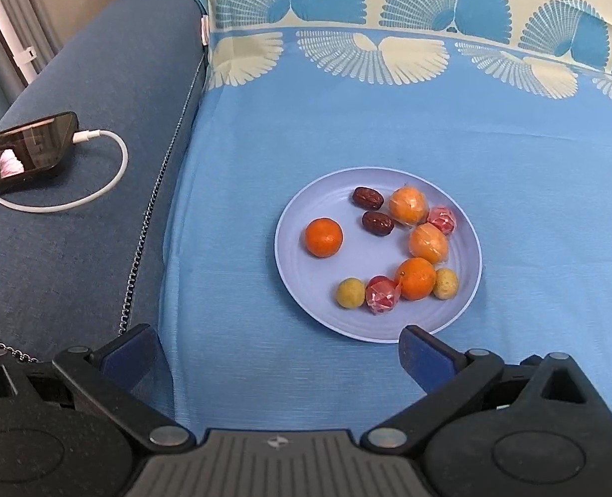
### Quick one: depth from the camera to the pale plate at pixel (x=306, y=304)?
I'd say 0.309 m.

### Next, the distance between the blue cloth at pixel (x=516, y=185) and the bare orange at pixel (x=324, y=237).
Somewhere around 0.263 m.

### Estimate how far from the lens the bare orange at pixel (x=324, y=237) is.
It's about 0.339 m away.

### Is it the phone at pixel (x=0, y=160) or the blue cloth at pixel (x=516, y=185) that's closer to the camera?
That's the phone.

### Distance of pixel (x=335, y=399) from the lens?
Roughly 0.280 m from the viewpoint.

